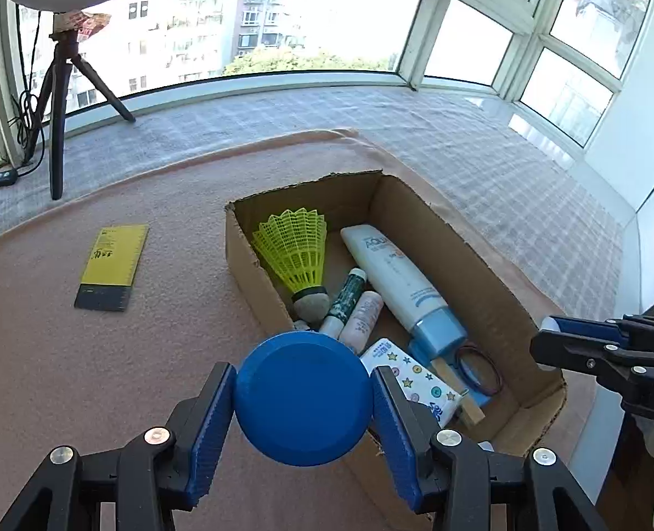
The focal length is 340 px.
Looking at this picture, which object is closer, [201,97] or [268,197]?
[268,197]

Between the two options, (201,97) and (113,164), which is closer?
(113,164)

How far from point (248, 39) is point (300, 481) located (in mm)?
660

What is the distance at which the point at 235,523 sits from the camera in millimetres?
155

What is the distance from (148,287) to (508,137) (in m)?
0.92

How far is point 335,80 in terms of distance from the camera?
66.1cm

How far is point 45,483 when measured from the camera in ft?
0.14

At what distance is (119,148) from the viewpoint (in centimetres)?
37.2

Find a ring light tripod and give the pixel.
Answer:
[60, 127]

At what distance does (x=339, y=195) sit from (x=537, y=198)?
488mm

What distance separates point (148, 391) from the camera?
0.645 ft

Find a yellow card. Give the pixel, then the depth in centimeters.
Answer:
(112,267), 25.1 centimeters

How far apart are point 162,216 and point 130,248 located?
5.0 cm

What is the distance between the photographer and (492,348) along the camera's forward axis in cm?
26.8

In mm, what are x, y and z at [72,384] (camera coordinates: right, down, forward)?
(-181, 83, 180)

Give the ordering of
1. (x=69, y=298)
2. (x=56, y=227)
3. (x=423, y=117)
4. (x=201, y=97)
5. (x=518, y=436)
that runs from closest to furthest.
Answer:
1. (x=518, y=436)
2. (x=69, y=298)
3. (x=56, y=227)
4. (x=201, y=97)
5. (x=423, y=117)

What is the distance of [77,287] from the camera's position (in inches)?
9.03

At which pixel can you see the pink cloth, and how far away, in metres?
[27, 374], 0.170 metres

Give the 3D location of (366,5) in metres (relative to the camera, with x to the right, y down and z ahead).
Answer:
(0.100, -0.589, 0.594)

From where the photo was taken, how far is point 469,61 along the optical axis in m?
0.99
